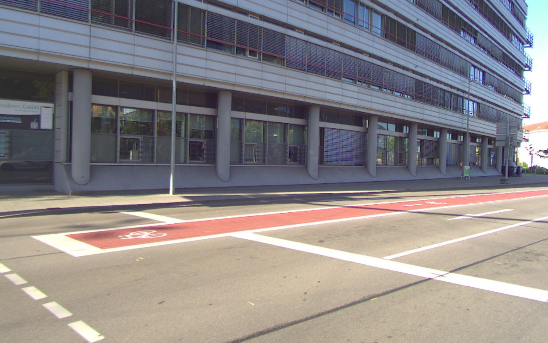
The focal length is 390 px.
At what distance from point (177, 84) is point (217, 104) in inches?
81.9

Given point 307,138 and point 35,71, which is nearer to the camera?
point 35,71

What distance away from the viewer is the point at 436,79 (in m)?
30.7

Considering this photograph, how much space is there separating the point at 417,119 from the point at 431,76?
4.22 meters

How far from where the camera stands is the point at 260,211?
11.5 meters

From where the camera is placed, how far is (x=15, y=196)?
12156 mm

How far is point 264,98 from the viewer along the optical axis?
1979 centimetres

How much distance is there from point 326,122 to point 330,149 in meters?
1.55

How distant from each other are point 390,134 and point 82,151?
2116cm

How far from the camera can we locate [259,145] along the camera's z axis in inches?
780

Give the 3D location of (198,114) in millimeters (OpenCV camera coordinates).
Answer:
(-3440, -2469, 17589)

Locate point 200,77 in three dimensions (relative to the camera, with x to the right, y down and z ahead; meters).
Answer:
(-3.00, -3.73, 15.92)

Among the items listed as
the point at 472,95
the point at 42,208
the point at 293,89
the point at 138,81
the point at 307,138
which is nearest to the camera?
the point at 42,208

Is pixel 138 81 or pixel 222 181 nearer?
pixel 138 81

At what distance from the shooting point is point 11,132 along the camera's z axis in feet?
44.8

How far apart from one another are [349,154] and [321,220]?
15150 mm

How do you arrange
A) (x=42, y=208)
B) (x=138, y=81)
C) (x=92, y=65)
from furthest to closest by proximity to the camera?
1. (x=138, y=81)
2. (x=92, y=65)
3. (x=42, y=208)

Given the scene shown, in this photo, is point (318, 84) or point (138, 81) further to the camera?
point (318, 84)

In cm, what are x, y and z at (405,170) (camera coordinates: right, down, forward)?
(969, -11, 2932)

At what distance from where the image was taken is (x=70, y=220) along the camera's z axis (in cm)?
928

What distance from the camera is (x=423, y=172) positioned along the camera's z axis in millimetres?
31330

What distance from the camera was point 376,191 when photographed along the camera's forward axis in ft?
67.3

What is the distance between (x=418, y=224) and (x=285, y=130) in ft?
39.7
